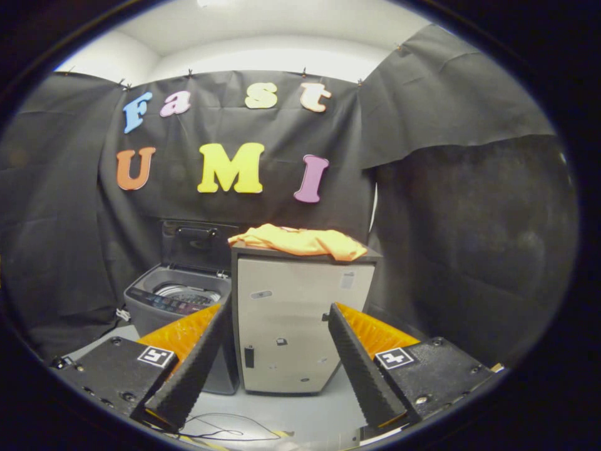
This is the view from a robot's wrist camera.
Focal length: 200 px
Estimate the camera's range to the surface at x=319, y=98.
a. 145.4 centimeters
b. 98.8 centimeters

b

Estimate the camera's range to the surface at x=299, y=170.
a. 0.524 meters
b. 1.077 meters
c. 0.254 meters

b

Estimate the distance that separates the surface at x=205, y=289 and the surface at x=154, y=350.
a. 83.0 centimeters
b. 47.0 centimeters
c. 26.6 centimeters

a

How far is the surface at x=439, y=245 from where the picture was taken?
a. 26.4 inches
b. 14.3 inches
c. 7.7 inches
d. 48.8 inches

a

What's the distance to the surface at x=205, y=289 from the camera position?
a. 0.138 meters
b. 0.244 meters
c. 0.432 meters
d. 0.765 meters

d

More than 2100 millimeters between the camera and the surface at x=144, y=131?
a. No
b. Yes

a

